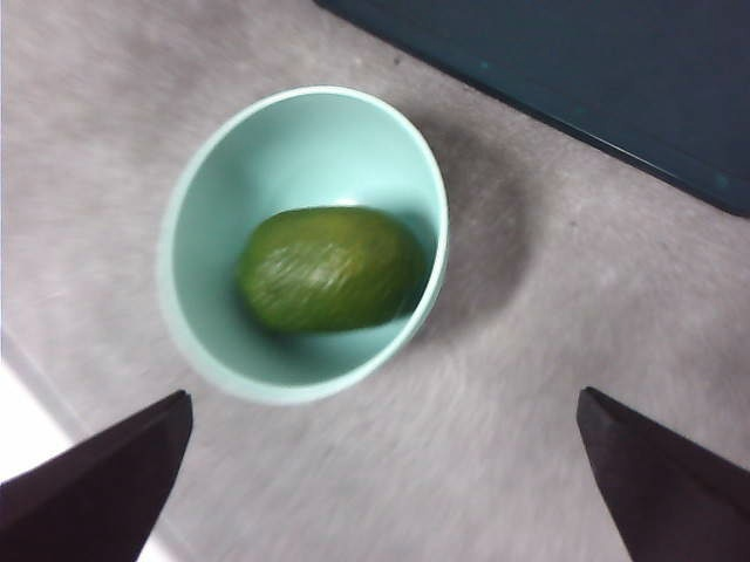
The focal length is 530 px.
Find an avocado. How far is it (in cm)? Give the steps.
Pixel: (331, 269)
Edge pixels: (331, 206), (331, 331)
Span in pixels = 331 - 206 = 125 px
Real span: about 4.9 cm
Distance from the camera = focal length * real span / span in pixels = 530 * 4.9 / 125 = 20.8 cm
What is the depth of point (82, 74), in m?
0.332
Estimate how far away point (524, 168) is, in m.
0.230
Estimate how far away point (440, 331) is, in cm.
22.9
